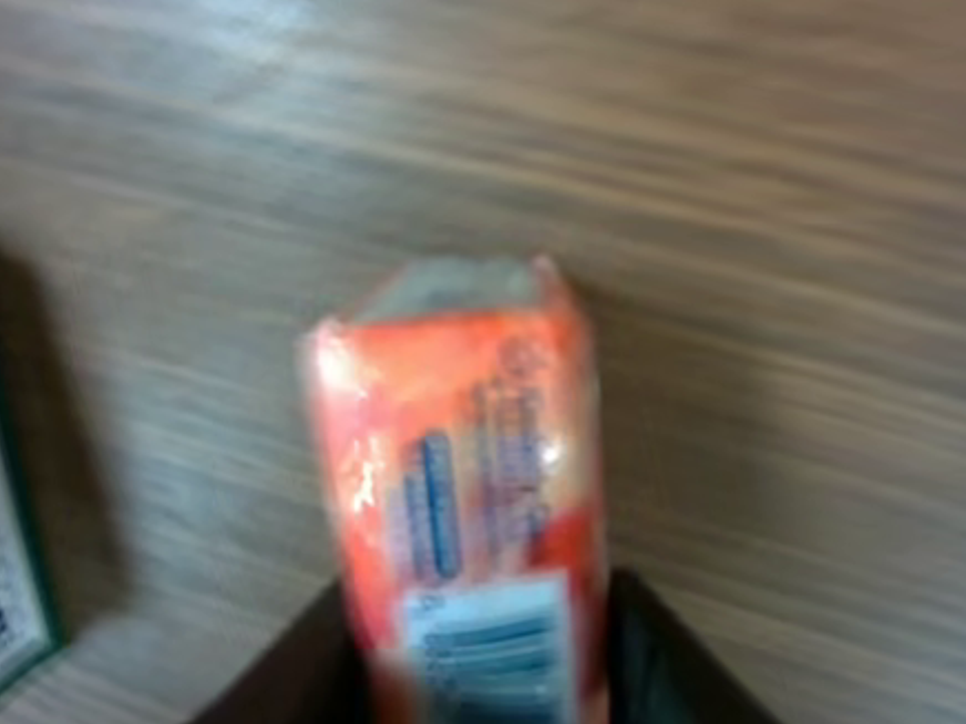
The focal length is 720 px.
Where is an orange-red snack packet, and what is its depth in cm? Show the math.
Position in the image: (448, 370)
Opposite edges: (330, 508), (600, 493)
Apparent size = sqrt((600 - 330)^2 + (508 - 493)^2) = 270 px
Physical size: about 2.8 cm
Distance = focal length * physical size / apparent size = 720 * 2.8 / 270 = 7.5 cm
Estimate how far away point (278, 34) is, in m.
0.114
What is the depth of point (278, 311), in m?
0.125
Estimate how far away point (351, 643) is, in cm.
7.5
